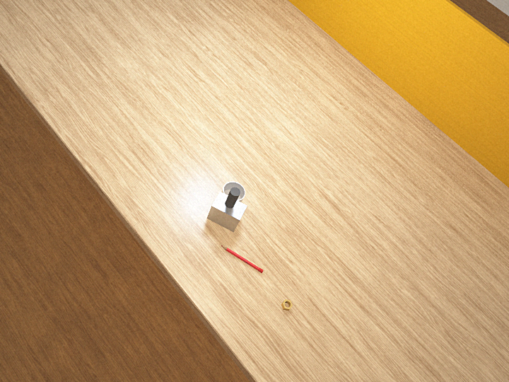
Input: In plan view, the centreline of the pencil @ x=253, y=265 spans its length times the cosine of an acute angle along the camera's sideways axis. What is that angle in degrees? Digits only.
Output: 27
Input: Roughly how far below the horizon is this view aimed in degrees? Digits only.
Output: 52
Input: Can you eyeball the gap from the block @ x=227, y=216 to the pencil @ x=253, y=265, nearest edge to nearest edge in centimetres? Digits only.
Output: 4.3
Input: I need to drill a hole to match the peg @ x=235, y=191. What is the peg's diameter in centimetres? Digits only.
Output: 2.2
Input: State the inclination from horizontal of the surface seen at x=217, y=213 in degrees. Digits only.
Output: 89
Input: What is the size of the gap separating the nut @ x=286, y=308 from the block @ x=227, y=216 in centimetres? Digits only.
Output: 18.2
